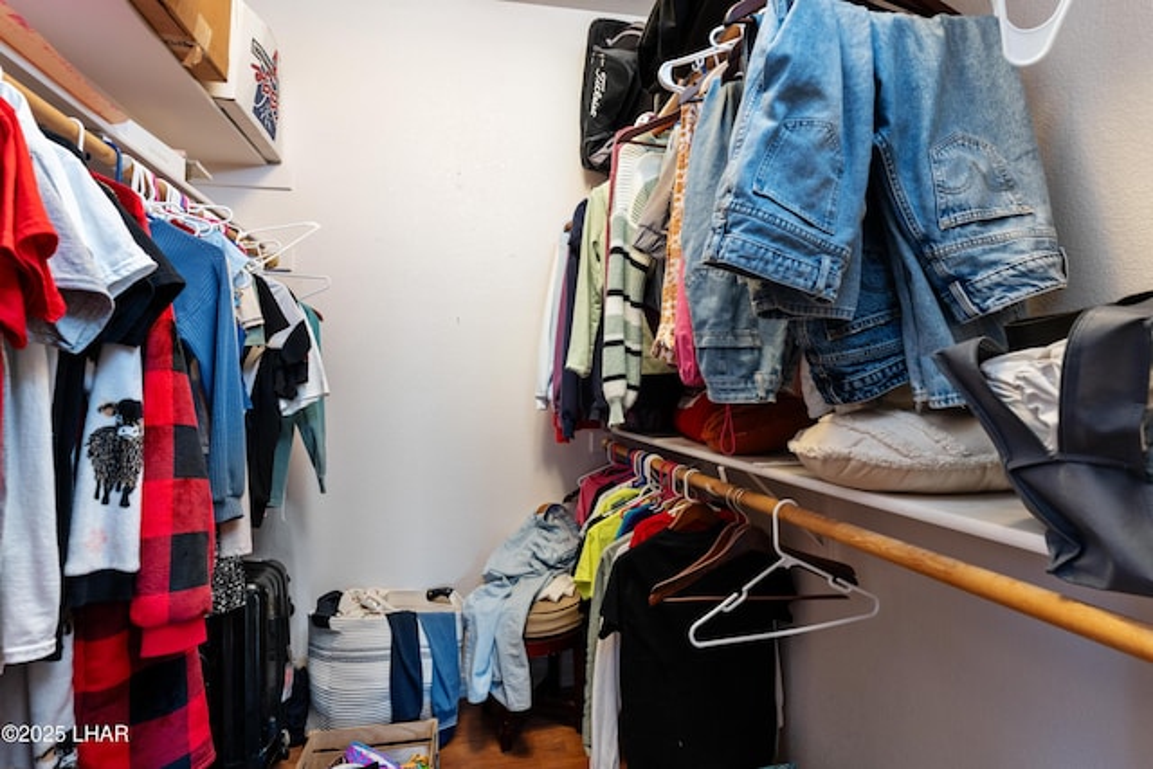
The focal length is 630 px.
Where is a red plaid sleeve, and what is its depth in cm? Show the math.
Location: (172, 506)
Endpoints: (168, 308), (175, 651)
Size in the image = √((175 - 168)² + (651 - 308)²) = 343 px
True size ≈ 63.2 cm
Distance = focal length × true size / size in the image = 630 × 63.2 / 343 = 116.1 cm
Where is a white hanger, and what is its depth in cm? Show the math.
Location: (777, 566)
Endpoints: (689, 629), (862, 588)
Size in the image = √((862 - 689)² + (629 - 588)²) = 178 px
True size ≈ 35.0 cm
Distance = focal length × true size / size in the image = 630 × 35.0 / 178 = 123.9 cm
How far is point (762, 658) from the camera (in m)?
1.602
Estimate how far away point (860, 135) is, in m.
0.890
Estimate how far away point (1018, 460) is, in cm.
71.6
